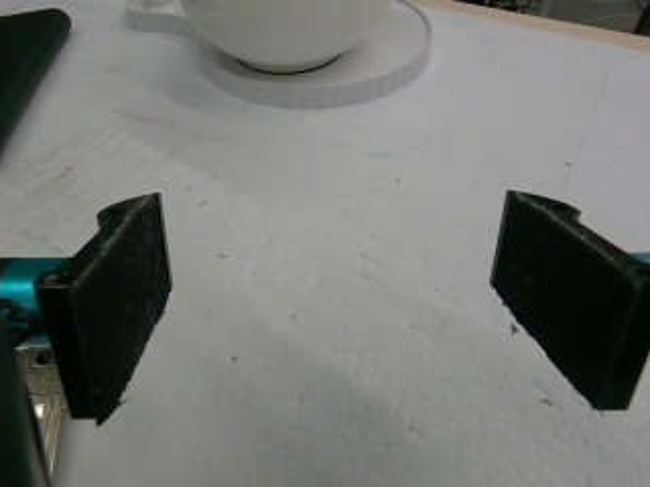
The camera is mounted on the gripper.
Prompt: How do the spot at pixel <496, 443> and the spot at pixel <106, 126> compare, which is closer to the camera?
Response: the spot at pixel <496, 443>

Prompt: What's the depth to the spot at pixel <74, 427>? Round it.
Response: 6 inches

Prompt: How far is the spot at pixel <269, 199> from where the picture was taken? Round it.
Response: 8 inches

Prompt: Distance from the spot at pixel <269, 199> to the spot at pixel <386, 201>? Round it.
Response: 2 inches

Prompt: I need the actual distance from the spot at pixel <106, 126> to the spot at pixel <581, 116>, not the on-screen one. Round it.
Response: 11 inches

